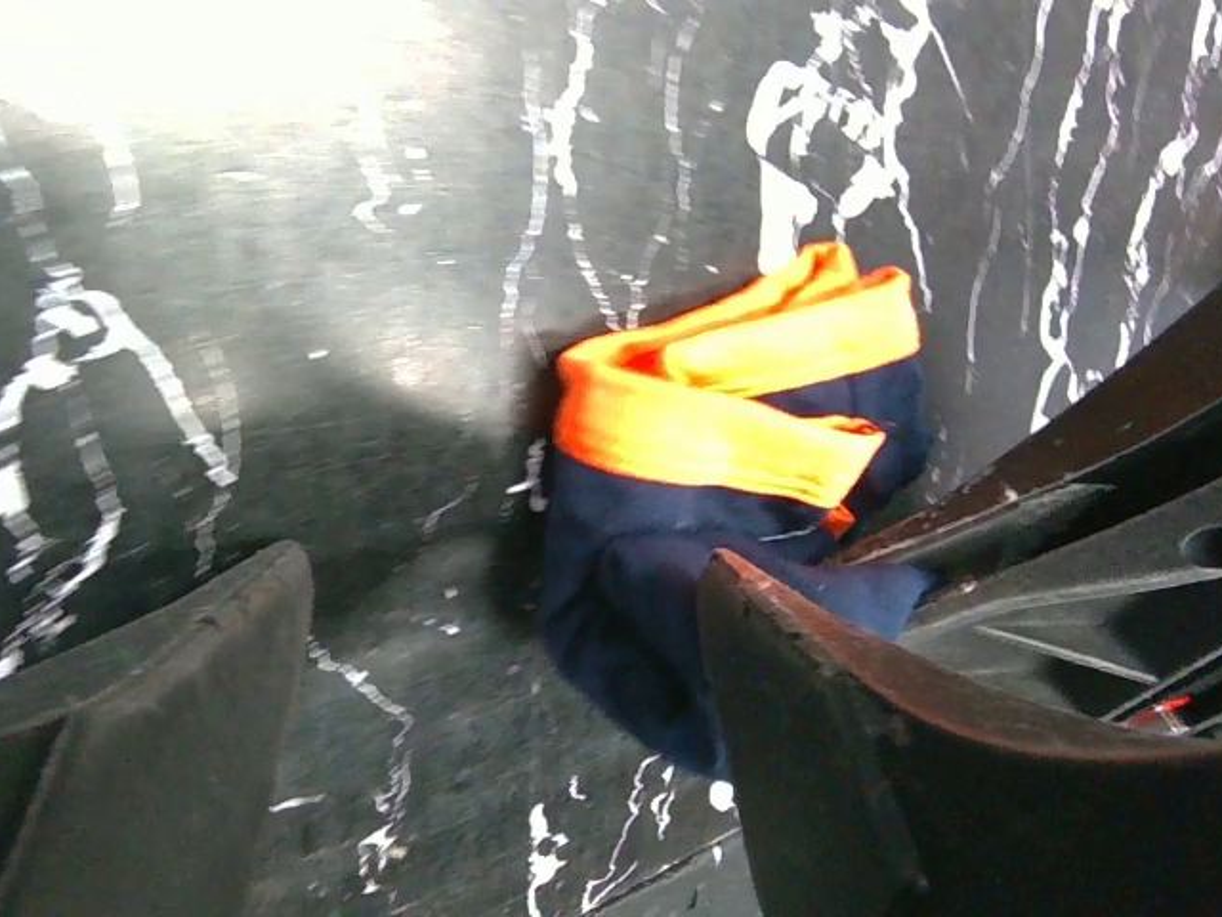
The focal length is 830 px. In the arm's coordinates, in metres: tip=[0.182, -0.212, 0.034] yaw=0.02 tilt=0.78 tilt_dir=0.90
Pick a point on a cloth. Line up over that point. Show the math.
Cloth: pixel (739, 440)
Where the gripper would land: (445, 527)
Error right in the picture ≈ 0.052 m
Error up in the picture ≈ 0.017 m
Picture right, in the arm's axes = (cos(yaw), sin(yaw)) = (cos(0.02), sin(0.02)) = (1.000, 0.020)
Picture up, in the arm's axes = (-sin(yaw), cos(yaw)) = (-0.020, 1.000)
Move = error right × picture right + error up × picture up = 0.052 × (1.000, 0.020) + 0.017 × (-0.020, 1.000) = (0.052, 0.018) m
Target = tip + move = (0.182, -0.212) + (0.052, 0.018) = (0.234, -0.194) m
Distance to move = √(0.052² + 0.018²) = 0.055 m
Already lined up (within 0.02 m)? 0.055 ≥ 0.02, so no
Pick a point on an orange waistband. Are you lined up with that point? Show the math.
Orange waistband: pixel (667, 421)
Where the gripper would land: (445, 527)
Error right in the picture ≈ 0.034 m
Error up in the picture ≈ 0.022 m
Picture right, in the arm's axes = (cos(yaw), sin(yaw)) = (cos(0.02), sin(0.02)) = (1.000, 0.020)
Picture up, in the arm's axes = (-sin(yaw), cos(yaw)) = (-0.020, 1.000)
Move = error right × picture right + error up × picture up = 0.034 × (1.000, 0.020) + 0.022 × (-0.020, 1.000) = (0.034, 0.023) m
Target = tip + move = (0.182, -0.212) + (0.034, 0.023) = (0.216, -0.189) m
Distance to move = √(0.034² + 0.023²) = 0.041 m
Lined up (within 0.02 m)? 0.041 ≥ 0.02, so no
